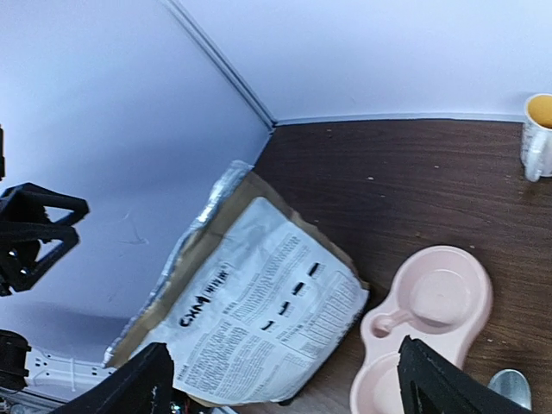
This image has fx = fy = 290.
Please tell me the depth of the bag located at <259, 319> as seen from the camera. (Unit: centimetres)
I'd say 30.9 cm.
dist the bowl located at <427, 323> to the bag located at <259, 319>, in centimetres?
24.8 cm
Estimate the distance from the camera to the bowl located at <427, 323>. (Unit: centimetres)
Estimated at 36.5 cm.
